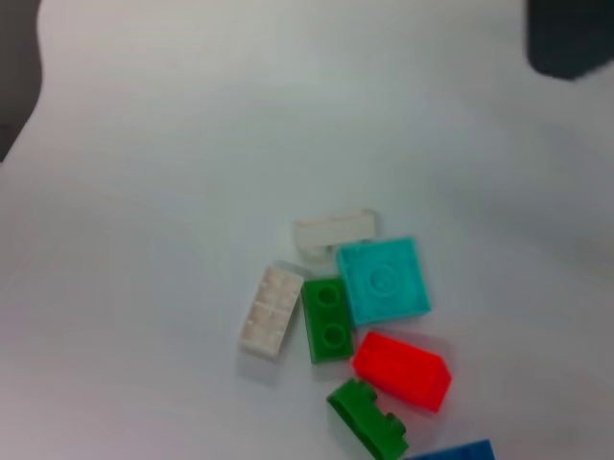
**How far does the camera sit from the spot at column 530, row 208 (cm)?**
Around 26.2 cm.

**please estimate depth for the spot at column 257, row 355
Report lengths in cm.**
It's roughly 22.2 cm from the lens.

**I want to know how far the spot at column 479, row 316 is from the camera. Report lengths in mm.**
240 mm, roughly.

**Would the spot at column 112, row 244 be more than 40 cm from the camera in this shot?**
no

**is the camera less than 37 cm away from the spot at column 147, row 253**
yes

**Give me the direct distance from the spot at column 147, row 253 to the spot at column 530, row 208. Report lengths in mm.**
Roughly 167 mm in a straight line.

